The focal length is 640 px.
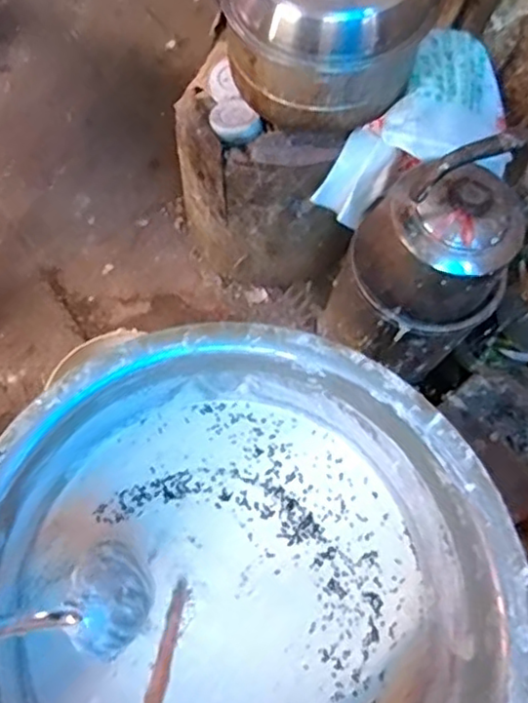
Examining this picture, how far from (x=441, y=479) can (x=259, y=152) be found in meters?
0.547

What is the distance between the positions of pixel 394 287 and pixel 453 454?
357 millimetres

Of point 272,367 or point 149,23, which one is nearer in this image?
point 272,367

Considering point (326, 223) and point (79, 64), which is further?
point (79, 64)

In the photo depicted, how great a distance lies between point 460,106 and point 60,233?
854mm

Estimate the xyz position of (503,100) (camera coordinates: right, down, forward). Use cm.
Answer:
(37.2, -39.5, 101.9)

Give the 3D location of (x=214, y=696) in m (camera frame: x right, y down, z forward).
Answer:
(-0.051, 0.340, 0.638)

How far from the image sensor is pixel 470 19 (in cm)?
104.6

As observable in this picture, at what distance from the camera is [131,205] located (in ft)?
4.648

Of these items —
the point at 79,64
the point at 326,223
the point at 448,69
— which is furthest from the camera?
the point at 79,64

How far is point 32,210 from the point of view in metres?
1.382

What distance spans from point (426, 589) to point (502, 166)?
0.647 meters

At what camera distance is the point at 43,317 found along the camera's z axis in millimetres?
1288

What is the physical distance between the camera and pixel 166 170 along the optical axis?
56.90 inches

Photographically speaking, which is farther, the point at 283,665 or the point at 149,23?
the point at 149,23

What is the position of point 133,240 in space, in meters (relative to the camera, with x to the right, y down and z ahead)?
(-0.293, -0.247, 1.384)

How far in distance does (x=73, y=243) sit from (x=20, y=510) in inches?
34.00

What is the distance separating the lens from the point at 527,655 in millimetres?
567

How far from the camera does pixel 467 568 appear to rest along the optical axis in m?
0.635

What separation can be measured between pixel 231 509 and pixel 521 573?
11.27 inches

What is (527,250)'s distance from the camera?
3.722 feet

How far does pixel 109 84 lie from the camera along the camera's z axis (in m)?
1.537

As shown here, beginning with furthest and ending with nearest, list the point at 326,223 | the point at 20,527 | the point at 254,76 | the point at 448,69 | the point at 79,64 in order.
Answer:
the point at 79,64 > the point at 326,223 > the point at 448,69 > the point at 254,76 > the point at 20,527
